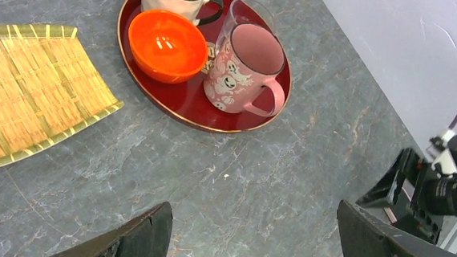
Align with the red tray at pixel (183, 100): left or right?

From what I can see, left.

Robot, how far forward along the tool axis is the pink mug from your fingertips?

About 305 mm.

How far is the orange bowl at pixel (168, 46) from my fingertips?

Distance is 400 mm.

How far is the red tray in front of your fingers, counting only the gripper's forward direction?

The red tray: 307 mm.

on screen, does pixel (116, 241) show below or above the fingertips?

In the image, pixel (116, 241) is below the fingertips.

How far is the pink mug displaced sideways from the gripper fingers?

That's 8 mm left.

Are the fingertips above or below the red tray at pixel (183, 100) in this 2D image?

The fingertips appear below the red tray at pixel (183, 100) in the 2D image.

